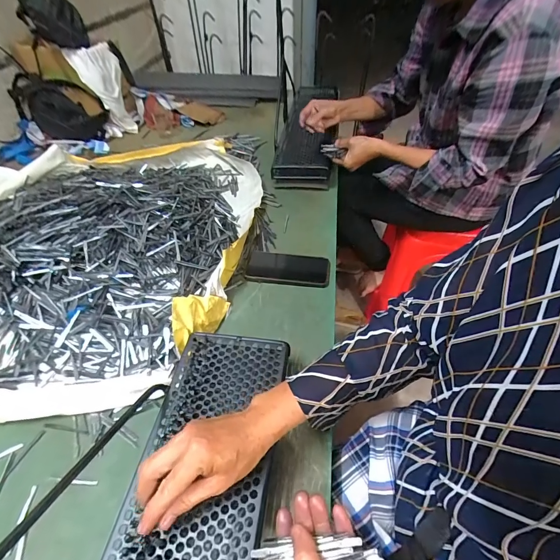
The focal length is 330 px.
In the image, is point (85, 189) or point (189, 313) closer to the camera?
point (189, 313)

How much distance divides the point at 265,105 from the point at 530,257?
4.479 ft

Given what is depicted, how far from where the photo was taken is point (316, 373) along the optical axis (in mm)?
362

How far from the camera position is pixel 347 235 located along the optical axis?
113.2cm

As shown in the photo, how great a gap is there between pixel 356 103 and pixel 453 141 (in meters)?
0.27

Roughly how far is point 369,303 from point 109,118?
3.820ft

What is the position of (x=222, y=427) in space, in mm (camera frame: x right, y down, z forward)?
(-57, 146, 322)

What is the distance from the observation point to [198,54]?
1.94m

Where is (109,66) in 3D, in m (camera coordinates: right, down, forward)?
(-0.566, -0.707, 1.082)

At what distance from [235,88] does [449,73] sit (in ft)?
3.00

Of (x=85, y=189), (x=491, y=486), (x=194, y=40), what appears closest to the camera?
(x=491, y=486)

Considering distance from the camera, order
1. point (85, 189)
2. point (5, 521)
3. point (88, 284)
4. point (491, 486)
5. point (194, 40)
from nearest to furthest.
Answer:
1. point (491, 486)
2. point (5, 521)
3. point (88, 284)
4. point (85, 189)
5. point (194, 40)

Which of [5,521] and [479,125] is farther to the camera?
[479,125]

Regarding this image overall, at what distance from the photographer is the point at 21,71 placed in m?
1.09

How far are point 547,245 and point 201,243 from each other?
0.58 meters

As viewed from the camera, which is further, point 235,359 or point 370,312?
point 370,312

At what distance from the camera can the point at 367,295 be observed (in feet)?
4.12

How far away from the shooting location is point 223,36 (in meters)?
2.00

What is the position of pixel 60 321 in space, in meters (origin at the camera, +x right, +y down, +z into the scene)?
(-0.384, 0.073, 0.570)

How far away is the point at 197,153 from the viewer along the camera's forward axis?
0.97 meters

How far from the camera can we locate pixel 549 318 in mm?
228

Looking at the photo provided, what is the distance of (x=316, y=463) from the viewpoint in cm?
41.6

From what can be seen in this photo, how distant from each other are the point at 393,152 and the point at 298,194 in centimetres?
25.3
